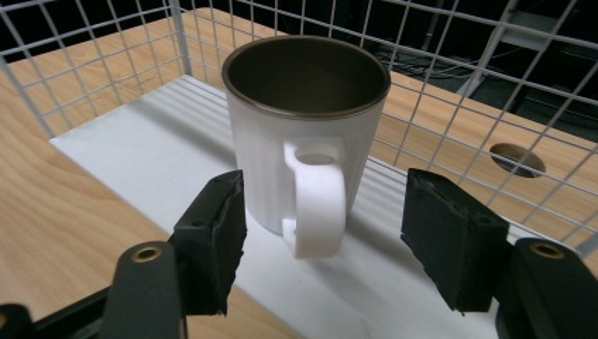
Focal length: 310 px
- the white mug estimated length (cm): 12
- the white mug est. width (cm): 7
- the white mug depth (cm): 21
